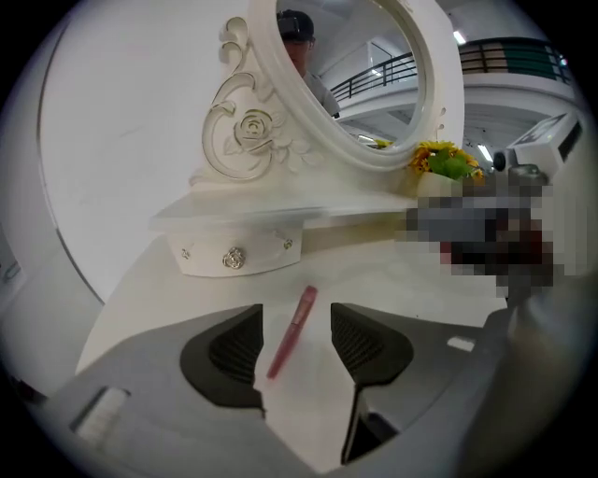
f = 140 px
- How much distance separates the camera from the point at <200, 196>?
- About 0.194 m from the camera.
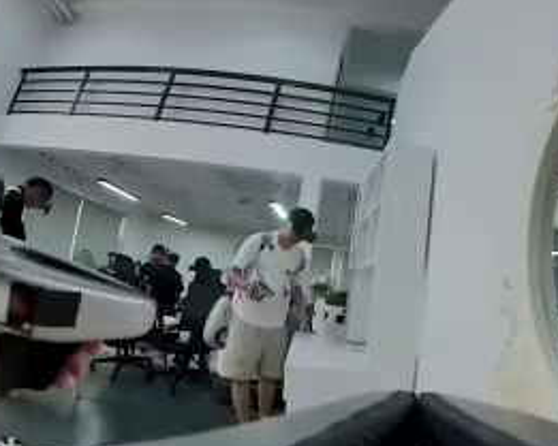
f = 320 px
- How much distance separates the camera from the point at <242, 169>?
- About 3.814 m from the camera.
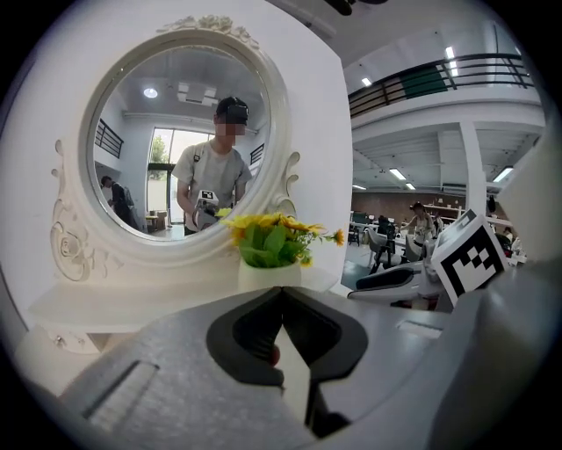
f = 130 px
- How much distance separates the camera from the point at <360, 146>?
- About 2.492 m from the camera.
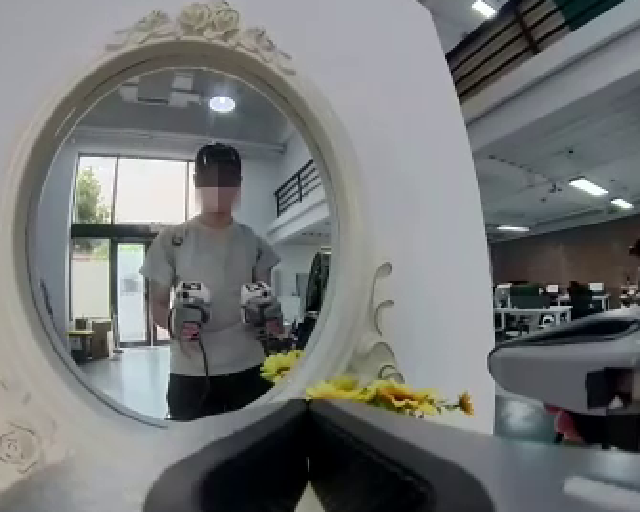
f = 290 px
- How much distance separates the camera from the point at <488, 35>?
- About 2.433 m from the camera.
